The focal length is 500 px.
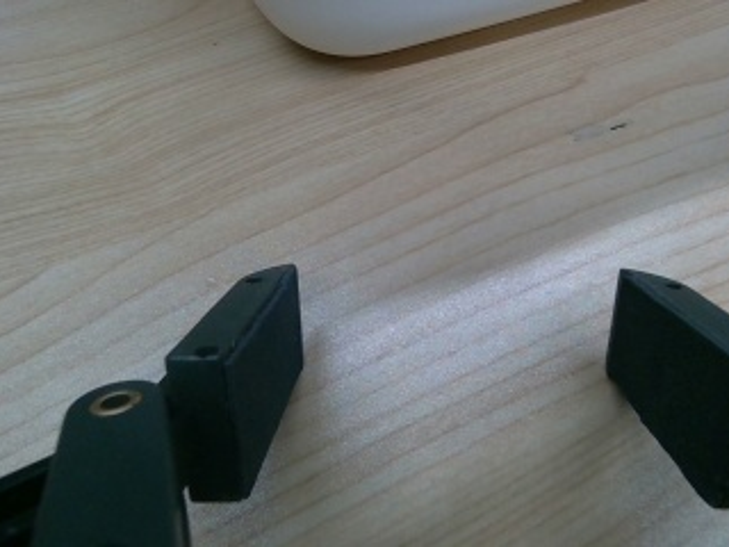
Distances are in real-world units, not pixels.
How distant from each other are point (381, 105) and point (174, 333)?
8.4 centimetres

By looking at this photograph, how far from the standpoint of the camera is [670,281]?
0.079 meters

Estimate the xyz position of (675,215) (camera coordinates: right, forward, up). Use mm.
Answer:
(80, 120, 15)

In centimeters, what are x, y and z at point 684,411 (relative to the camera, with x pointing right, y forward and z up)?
(4.7, 6.8, -2.0)

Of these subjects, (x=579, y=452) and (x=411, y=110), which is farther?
(x=411, y=110)

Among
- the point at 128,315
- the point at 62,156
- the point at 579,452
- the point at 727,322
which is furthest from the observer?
the point at 62,156

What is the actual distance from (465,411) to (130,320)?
77 millimetres

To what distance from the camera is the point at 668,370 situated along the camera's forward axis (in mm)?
72

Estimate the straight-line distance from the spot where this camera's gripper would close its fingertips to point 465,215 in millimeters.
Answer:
26

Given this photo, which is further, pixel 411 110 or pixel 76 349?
pixel 411 110

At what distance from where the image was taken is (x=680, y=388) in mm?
70

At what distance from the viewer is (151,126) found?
0.478 ft

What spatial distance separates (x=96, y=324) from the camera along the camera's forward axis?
11.6cm

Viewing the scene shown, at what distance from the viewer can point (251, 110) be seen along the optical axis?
0.147m

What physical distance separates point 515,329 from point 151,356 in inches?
3.16

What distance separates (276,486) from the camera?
0.317 feet

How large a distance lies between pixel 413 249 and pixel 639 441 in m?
0.064

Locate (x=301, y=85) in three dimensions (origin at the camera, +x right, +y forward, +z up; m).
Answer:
(-0.018, 0.151, 0.057)

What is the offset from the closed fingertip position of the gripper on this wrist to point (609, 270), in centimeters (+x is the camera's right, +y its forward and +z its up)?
(3.9, 0.1, 0.8)

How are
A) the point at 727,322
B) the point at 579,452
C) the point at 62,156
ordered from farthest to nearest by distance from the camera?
1. the point at 62,156
2. the point at 579,452
3. the point at 727,322

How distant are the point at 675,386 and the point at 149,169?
132 mm

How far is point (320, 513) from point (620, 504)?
0.187 feet

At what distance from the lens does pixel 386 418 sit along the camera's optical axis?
10.1 cm

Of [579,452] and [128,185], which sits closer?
[579,452]

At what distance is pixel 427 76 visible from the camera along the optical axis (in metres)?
0.150

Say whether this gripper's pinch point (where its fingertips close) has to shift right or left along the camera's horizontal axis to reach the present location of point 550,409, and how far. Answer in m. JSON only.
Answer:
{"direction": "right", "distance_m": 0.019}

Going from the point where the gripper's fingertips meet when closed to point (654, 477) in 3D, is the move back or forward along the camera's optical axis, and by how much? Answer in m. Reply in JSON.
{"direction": "back", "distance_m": 0.021}
